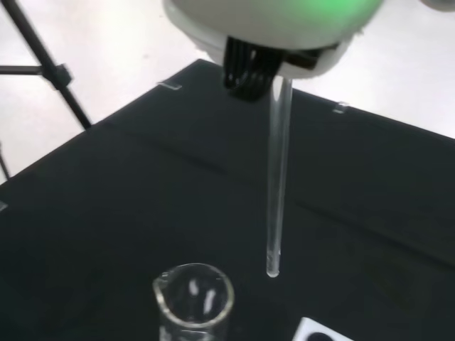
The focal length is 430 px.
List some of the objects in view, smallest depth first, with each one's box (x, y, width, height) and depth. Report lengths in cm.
- clear glass beaker: [153, 264, 82, 77]; 44.1 cm
- black tripod: [0, 0, 91, 178]; 73.0 cm

